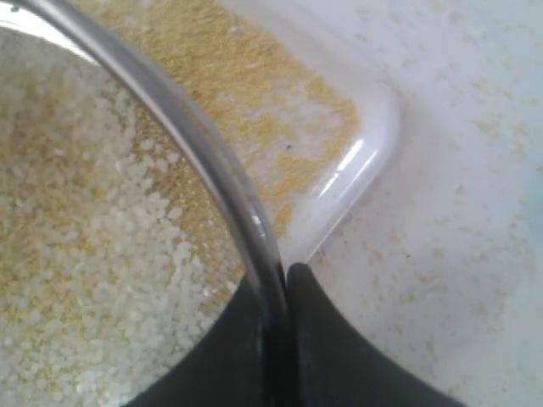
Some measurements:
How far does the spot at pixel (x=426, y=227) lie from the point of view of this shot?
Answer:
It's about 0.20 m away.
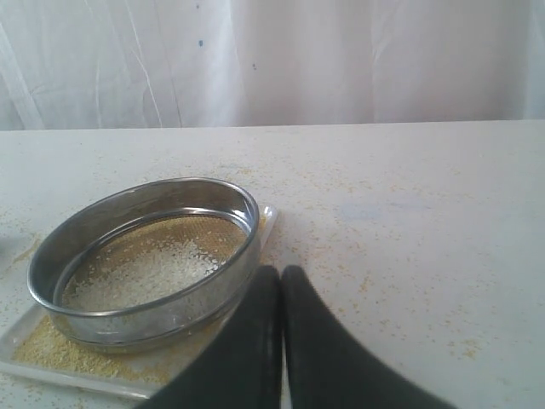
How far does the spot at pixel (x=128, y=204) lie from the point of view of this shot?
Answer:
It's about 0.48 m away.
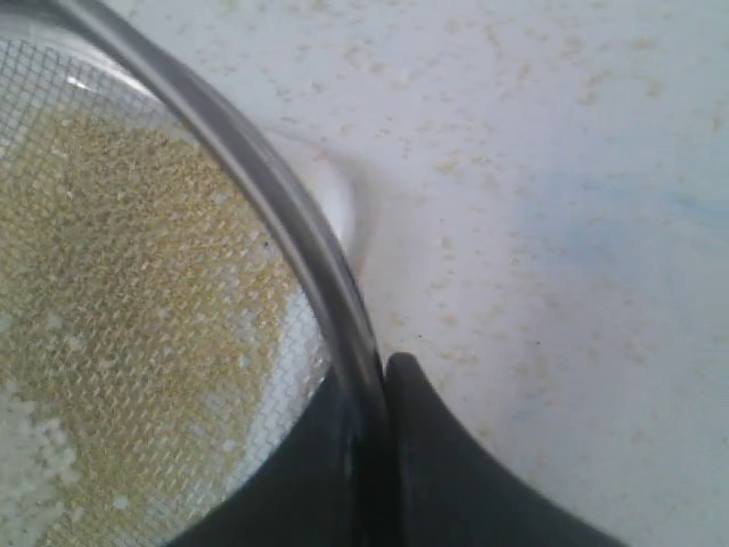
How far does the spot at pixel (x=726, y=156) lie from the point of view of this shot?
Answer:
It's about 0.22 m away.
